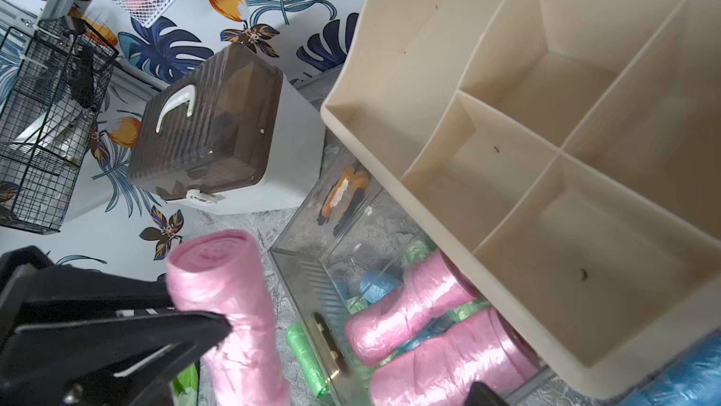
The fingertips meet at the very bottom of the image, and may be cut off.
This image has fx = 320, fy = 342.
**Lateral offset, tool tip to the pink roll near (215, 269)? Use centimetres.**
5.2 to the left

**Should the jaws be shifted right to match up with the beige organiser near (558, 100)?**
yes

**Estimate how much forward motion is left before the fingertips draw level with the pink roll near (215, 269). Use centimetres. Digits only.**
6.2

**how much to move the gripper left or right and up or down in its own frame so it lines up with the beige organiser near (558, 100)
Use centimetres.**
11.3 to the right and 6.8 up

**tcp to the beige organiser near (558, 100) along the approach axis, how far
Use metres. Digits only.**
0.100

